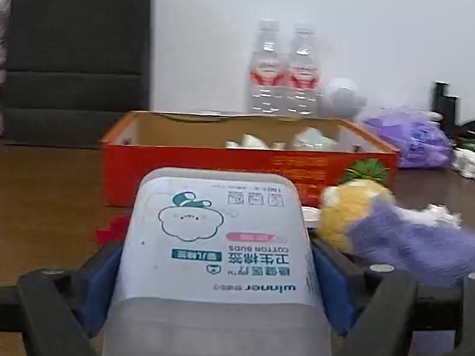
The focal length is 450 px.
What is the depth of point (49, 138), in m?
0.73
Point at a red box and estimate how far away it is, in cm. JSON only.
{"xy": [125, 167], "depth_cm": 46.4}
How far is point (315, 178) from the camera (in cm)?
47.5
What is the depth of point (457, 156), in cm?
68.0
